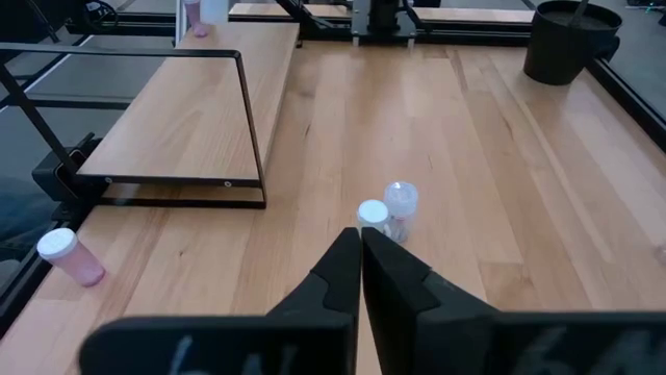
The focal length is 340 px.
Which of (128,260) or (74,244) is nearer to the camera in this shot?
(74,244)

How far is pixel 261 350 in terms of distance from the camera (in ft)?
0.12

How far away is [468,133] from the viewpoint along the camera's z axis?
0.48m

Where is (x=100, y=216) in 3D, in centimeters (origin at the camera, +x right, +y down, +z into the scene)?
(-26.4, 3.3, 37.7)

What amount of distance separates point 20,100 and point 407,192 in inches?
14.14

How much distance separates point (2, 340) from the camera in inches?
11.24

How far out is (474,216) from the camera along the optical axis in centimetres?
37.7

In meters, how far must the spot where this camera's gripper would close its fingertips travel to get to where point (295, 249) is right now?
0.25

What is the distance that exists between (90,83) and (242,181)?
262.7 centimetres

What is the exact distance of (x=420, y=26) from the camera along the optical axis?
2.213 ft

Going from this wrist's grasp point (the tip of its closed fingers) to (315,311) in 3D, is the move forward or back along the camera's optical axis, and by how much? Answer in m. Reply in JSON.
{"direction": "back", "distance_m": 0.051}

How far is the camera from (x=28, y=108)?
12.01 inches

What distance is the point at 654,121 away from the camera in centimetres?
47.1

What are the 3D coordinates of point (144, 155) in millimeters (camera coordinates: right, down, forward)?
(-213, -35, 376)

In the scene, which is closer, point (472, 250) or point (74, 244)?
point (74, 244)

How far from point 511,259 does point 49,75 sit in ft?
10.43

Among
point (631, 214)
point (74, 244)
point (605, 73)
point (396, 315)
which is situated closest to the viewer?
point (396, 315)

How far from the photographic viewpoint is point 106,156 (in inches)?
14.77

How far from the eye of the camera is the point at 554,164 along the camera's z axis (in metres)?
0.43

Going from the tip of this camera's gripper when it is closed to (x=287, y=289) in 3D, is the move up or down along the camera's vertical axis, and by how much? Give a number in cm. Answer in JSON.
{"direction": "down", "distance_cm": 7.8}

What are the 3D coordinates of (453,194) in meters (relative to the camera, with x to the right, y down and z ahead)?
(0.142, 0.009, 0.399)

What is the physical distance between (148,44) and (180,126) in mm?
436

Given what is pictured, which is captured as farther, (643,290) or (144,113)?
(144,113)

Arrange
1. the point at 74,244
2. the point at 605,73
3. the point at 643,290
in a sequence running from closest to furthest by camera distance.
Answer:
the point at 74,244 < the point at 643,290 < the point at 605,73

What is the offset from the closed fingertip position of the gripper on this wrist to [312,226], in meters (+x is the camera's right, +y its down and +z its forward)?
(-0.033, 0.025, 0.257)

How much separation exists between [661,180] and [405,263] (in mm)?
516

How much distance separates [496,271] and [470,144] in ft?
0.64
